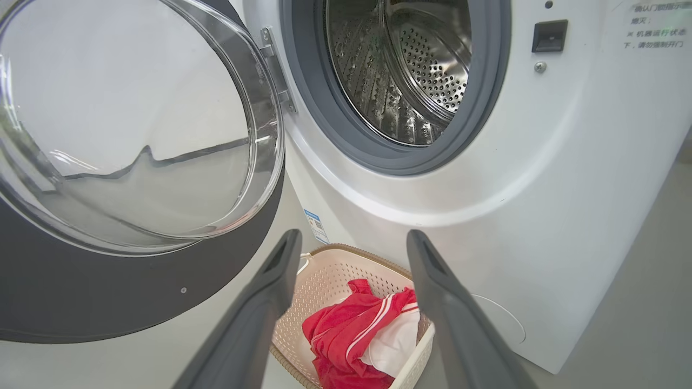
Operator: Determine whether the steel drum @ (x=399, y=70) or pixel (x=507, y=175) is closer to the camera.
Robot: pixel (x=507, y=175)
